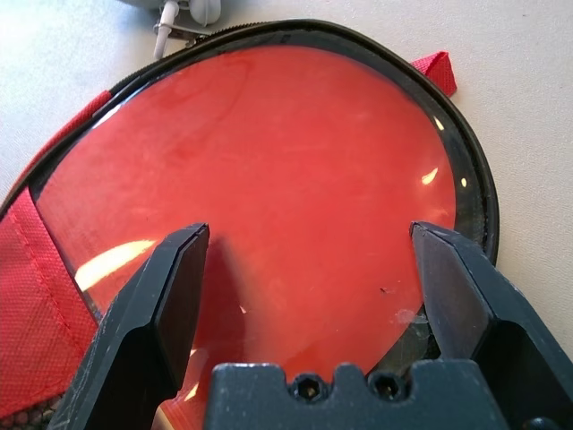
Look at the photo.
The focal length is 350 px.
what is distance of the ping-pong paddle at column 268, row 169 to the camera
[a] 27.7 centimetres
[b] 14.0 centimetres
b
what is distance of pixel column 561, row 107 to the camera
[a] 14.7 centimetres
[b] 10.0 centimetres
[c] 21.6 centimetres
a
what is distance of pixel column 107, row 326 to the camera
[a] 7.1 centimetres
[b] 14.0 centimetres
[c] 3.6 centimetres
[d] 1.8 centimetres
a
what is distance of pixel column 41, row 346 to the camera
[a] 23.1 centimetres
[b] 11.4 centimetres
b
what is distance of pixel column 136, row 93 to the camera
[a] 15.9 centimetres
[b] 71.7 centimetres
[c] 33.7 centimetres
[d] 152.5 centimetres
a
